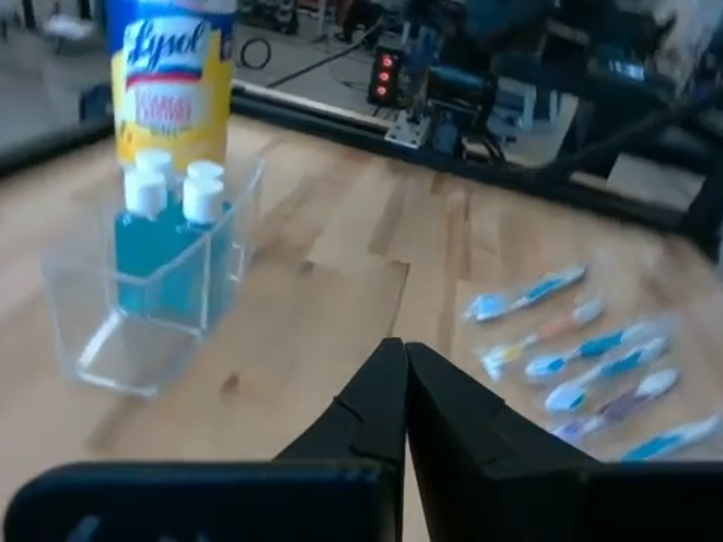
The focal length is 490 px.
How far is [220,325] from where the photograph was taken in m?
0.33

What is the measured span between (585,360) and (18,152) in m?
0.52

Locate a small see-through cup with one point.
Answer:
(160, 286)

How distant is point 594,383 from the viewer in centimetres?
35.3

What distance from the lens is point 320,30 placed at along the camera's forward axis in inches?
166.41

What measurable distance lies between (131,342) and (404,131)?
1.757 ft

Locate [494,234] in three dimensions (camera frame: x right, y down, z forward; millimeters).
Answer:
(149, -41, 549)

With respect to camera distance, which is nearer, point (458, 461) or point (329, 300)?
point (458, 461)

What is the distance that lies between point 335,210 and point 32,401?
0.33 metres

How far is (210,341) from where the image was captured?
0.31 m

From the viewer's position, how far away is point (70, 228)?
0.39 meters

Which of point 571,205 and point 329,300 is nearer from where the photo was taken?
point 329,300

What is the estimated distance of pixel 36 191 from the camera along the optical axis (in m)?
0.42

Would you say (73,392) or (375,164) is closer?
(73,392)

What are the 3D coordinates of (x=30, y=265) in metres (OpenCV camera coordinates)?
(-0.232, -0.004, 0.338)

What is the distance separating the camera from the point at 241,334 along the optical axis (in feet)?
1.07

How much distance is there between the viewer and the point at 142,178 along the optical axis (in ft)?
0.90

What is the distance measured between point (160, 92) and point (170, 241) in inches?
8.54
